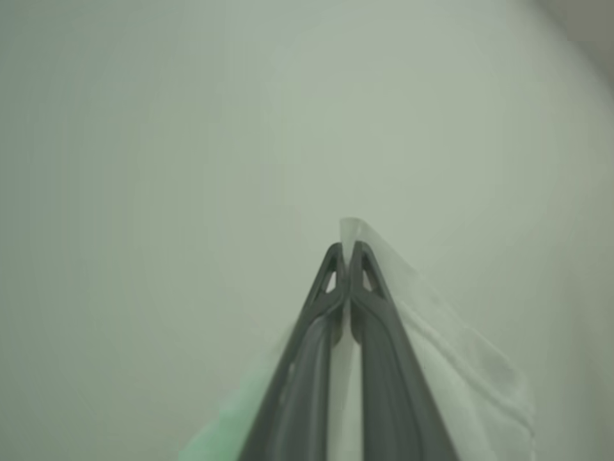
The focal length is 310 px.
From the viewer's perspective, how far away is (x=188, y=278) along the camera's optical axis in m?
0.36

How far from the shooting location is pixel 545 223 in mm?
620

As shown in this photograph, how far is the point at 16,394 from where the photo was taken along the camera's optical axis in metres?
0.28

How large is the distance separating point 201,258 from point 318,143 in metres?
0.24

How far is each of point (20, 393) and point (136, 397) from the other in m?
0.09

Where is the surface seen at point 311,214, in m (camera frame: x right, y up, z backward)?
(0.007, 0.022, -0.427)

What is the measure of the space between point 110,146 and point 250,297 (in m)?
0.23

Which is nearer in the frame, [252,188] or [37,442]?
[37,442]

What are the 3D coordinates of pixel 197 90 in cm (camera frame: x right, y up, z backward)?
(-14.3, 18.5, -43.7)

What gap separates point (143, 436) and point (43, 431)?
81mm

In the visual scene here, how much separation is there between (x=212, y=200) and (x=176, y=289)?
10.9 centimetres

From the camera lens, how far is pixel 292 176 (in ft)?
1.44

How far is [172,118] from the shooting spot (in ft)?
1.35

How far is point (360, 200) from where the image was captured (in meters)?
0.47

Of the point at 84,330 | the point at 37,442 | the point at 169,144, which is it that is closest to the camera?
the point at 37,442

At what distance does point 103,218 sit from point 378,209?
1.135ft

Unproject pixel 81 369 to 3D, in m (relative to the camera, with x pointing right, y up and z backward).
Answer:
(-0.213, -0.131, -0.306)

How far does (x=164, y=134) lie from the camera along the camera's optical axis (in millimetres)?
402

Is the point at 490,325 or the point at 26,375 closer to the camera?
the point at 26,375

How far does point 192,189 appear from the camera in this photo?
1.262 feet

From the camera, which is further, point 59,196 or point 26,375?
point 59,196

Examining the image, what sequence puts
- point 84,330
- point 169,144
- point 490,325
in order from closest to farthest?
point 84,330 → point 169,144 → point 490,325

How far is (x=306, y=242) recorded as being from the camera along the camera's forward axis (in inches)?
16.17
